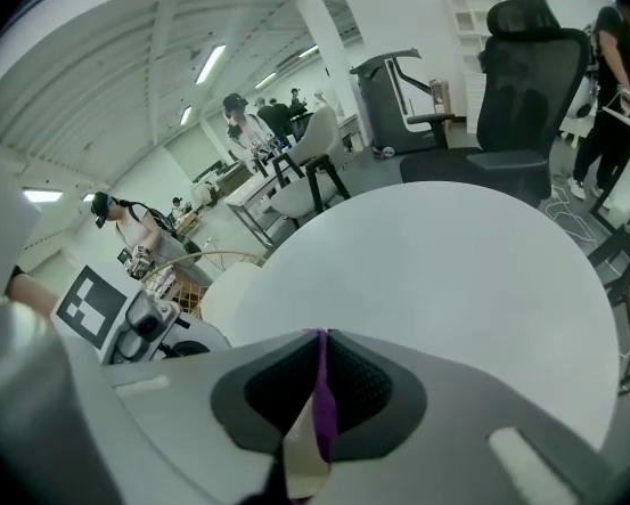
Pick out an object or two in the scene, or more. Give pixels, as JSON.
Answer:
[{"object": "black office chair", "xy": [531, 65]}, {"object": "purple cloth", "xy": [324, 408]}]

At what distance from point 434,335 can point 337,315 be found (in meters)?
0.107

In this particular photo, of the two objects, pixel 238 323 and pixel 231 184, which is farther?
pixel 231 184

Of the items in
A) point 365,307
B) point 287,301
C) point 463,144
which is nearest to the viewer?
point 365,307

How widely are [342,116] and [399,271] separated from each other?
2508mm

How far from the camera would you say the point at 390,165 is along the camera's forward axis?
62.14 inches

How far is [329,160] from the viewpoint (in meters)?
0.712

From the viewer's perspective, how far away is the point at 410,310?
16.0 cm

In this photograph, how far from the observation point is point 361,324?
6.98 inches

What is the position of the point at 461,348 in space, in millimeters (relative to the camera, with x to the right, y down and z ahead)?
(131, 88, 114)

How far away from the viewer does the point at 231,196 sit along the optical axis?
1.432 metres

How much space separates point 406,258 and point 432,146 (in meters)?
1.906

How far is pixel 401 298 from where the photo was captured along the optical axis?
6.79 inches

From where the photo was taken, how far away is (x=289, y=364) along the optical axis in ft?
0.242

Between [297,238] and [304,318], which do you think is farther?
[297,238]

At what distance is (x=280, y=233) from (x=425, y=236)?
1543mm

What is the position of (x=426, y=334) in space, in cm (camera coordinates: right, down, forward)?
(10.6, 8.0, 13.9)

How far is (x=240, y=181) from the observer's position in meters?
2.834
